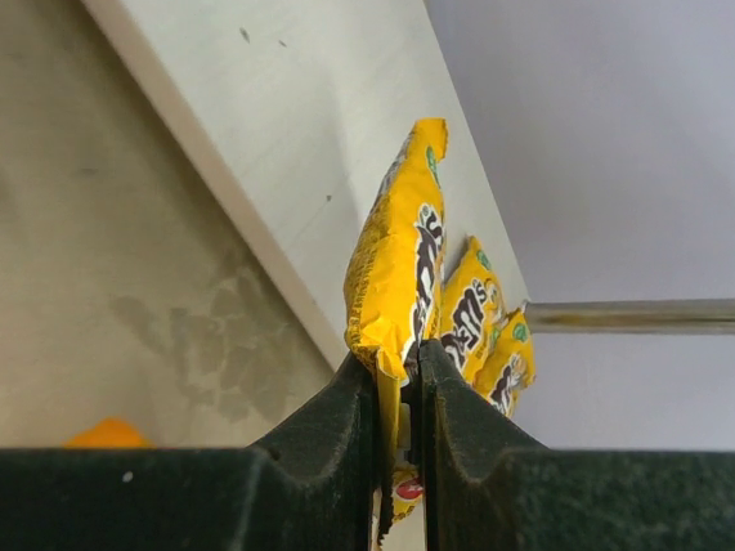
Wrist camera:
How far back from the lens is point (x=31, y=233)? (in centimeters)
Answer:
Around 22 centimeters
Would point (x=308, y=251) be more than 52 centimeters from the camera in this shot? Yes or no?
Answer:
No
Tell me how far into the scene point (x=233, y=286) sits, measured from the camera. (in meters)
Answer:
Around 0.29 meters
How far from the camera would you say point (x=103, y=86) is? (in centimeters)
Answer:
Around 24 centimeters
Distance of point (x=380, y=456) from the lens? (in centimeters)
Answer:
Around 11 centimeters
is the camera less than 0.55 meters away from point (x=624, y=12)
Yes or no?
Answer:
Yes
